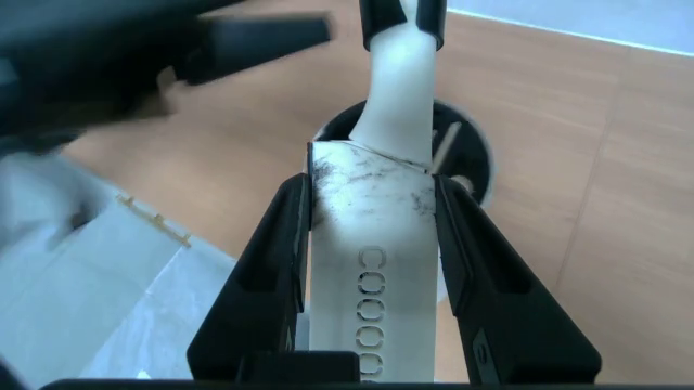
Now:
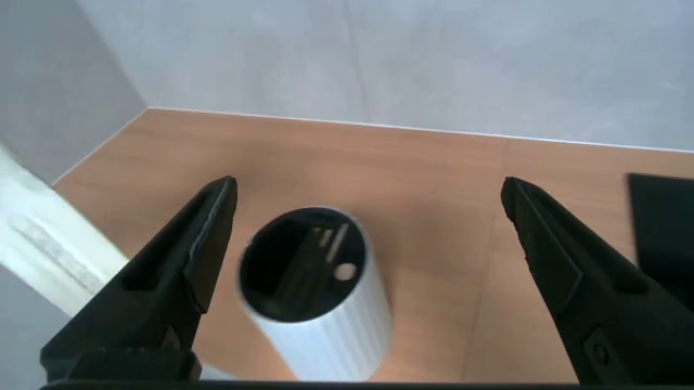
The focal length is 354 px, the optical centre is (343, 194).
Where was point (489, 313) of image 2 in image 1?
[582, 254]
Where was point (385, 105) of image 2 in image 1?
out of view
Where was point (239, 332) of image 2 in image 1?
hidden
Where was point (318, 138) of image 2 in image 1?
hidden
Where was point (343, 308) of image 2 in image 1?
hidden
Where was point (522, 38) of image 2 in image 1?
out of view
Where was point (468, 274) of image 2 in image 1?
[560, 206]
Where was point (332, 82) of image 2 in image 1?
out of view
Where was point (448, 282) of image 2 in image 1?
[534, 212]
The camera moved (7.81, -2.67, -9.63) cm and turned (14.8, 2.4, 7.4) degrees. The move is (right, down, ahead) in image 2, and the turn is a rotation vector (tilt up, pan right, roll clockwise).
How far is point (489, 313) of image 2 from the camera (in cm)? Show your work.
Match in image 1: (582, 254)
Lens distortion: small
Without the rotation = (582, 254) rotated by (-14.8, -2.4, -7.4) degrees = (588, 318)
Parallax in x = 588 - 489 = 99 px
Pixels from centre = 588 - 343 = 245 px
Depth = (focal length * move right - pixels from centre * move ahead) / parallax = (354 * 7.81 - 245 * (-9.63)) / 99 = (2764.74 - (-2359.35)) / 99 = 5124.09 / 99 = 51.8 cm
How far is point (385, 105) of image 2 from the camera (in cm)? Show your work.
Match in image 1: out of view, so can't triangulate
Estimated depth: about 82.6 cm
